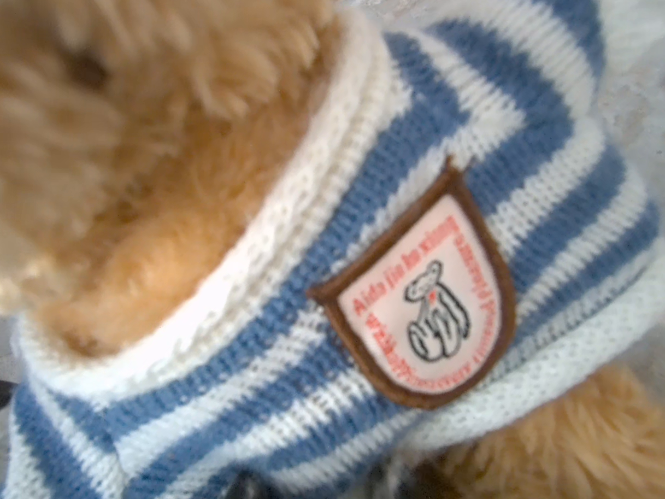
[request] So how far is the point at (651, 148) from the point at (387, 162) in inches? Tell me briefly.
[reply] The Euclidean distance from the point at (651, 148) to the point at (387, 162) measures 5.5 in.
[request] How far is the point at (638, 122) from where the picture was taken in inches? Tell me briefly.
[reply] The point at (638, 122) lies at roughly 5.8 in from the camera.
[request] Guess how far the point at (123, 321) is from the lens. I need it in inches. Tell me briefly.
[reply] The distance from the camera to the point at (123, 321) is 2.3 in.
